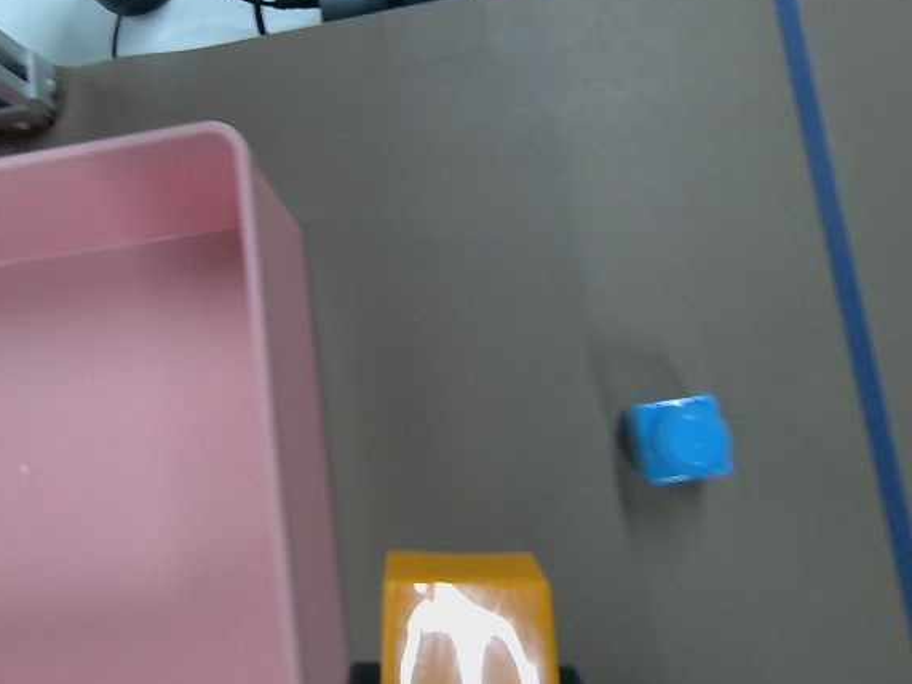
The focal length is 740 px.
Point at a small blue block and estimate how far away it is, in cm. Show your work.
Location: (679, 437)
Opposite edges: (674, 400), (685, 479)
Size in pixels = sqrt((685 - 674)**2 + (479 - 400)**2) = 80 px
Actual size ~ 3.0 cm
Distance = focal length * actual size / size in pixels = 740 * 3.0 / 80 = 27.8 cm
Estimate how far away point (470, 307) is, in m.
0.351
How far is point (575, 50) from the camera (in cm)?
36.3
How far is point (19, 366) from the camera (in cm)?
37.8
